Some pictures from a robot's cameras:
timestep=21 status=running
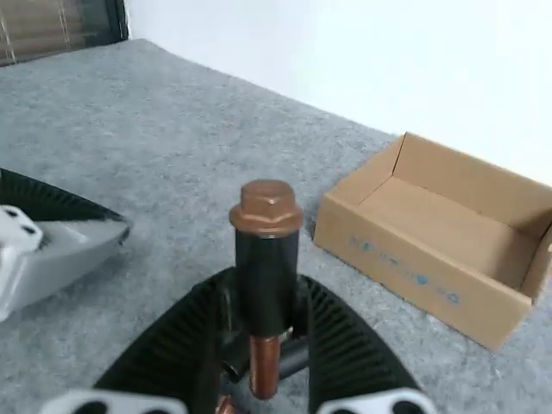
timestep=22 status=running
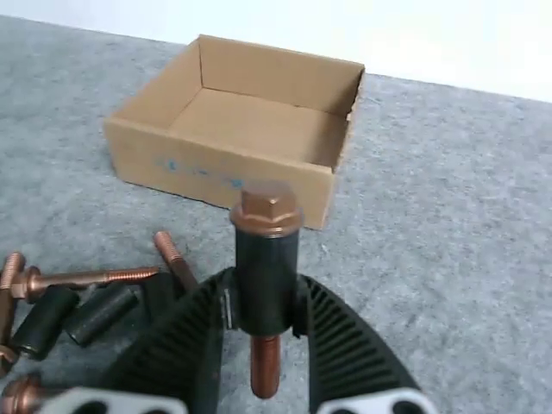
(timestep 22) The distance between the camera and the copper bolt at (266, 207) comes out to 10.8 cm.
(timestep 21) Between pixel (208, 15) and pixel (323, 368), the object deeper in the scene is pixel (208, 15).
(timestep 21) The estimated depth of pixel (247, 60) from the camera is 57.4 cm.
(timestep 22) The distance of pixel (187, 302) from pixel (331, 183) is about 14.1 cm.
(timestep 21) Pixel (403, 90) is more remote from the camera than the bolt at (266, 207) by 35.2 cm.
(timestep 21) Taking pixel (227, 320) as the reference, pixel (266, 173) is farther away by 28.6 cm.
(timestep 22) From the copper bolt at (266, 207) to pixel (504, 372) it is 17.3 cm.
